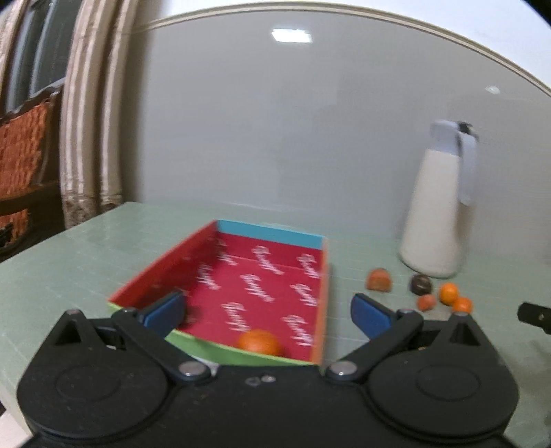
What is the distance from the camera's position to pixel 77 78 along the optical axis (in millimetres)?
441

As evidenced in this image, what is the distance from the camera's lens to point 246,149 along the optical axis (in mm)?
572

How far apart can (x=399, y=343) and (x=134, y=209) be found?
64.9 cm

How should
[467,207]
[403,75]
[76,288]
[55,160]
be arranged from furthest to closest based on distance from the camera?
[55,160]
[403,75]
[467,207]
[76,288]

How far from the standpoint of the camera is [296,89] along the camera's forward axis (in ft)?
1.654

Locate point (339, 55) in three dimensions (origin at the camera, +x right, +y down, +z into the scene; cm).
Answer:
(15.8, -39.9, 45.6)

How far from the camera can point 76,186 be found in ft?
1.741

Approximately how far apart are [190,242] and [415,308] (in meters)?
0.306

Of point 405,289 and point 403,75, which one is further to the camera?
point 403,75

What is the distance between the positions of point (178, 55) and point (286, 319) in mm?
671

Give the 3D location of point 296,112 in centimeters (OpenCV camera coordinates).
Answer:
(6.0, -26.8, 52.2)

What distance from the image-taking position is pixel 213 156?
59.4 centimetres

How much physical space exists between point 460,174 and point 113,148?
75.5cm

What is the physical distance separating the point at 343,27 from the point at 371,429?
0.664 meters

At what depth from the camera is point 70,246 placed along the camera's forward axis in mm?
353

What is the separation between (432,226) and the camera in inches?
13.85

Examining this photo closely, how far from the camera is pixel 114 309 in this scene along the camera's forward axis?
0.167m

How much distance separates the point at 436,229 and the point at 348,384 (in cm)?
38.7

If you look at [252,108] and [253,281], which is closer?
[253,281]

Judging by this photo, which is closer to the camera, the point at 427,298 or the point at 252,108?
the point at 427,298

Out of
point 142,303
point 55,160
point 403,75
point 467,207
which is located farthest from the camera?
point 55,160

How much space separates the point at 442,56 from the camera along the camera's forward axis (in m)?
0.390

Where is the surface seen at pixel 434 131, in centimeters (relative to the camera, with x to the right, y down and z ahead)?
(27.8, -17.1, 33.8)
